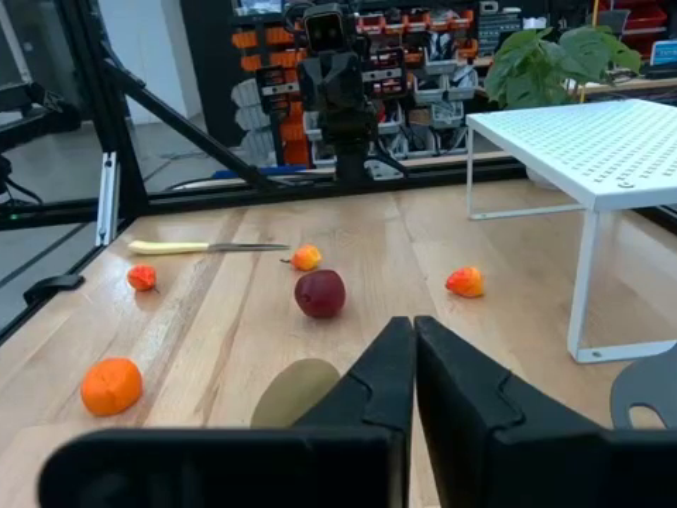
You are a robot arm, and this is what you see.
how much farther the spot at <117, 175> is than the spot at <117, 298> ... 209 mm
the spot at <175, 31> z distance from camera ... 4692 mm
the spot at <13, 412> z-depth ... 361 mm
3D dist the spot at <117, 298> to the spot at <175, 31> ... 4970 mm
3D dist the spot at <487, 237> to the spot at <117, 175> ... 564 mm
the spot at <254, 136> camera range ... 2919 mm
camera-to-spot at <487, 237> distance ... 550 mm
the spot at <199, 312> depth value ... 468 mm
